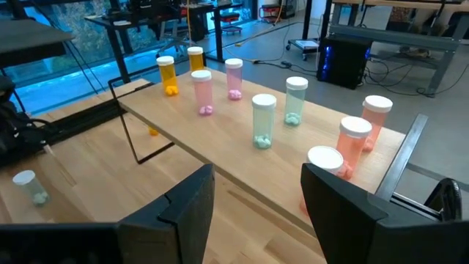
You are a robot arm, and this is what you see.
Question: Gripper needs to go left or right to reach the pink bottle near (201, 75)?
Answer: Left, as far as I can tell.

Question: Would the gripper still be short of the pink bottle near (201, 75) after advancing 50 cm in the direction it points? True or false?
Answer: false

